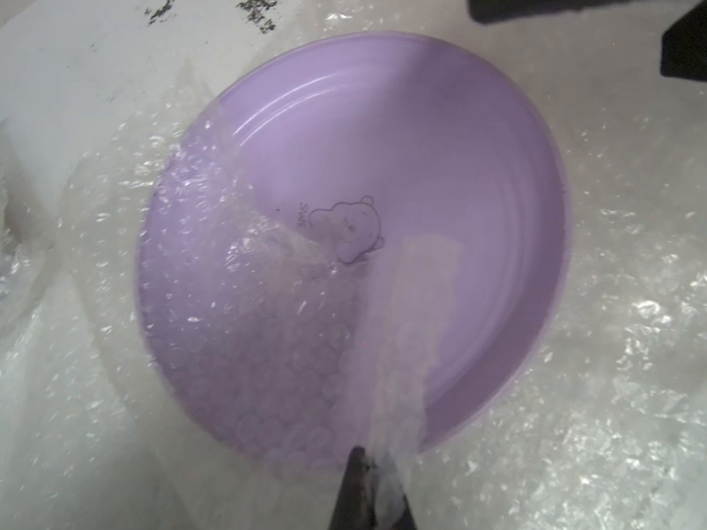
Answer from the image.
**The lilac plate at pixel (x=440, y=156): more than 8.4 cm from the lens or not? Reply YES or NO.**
YES

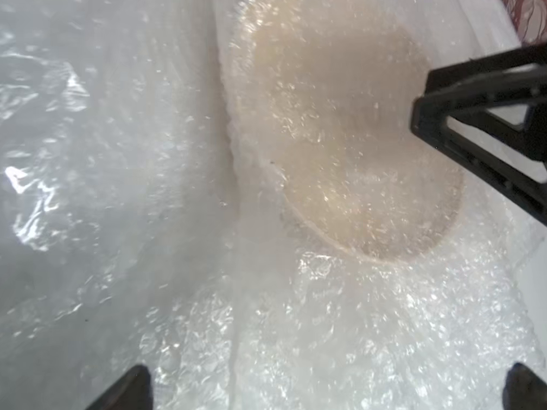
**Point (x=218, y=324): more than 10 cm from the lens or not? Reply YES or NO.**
YES

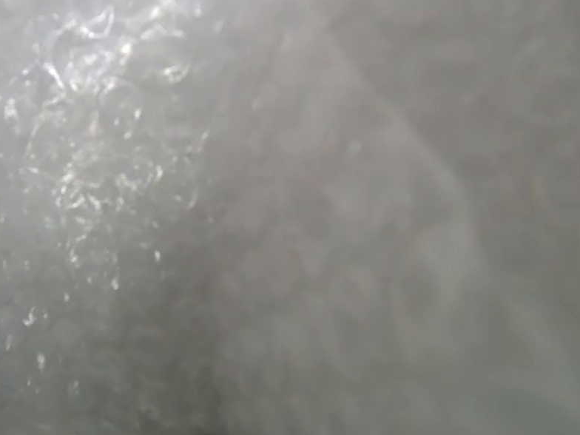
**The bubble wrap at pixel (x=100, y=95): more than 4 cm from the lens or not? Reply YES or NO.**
YES

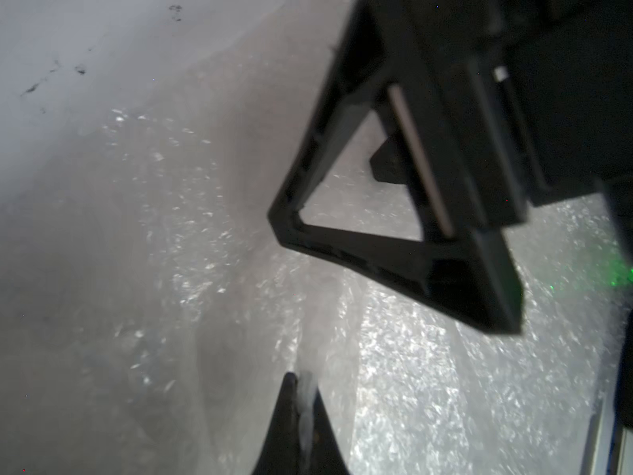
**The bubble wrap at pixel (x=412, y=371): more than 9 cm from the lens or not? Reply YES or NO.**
YES

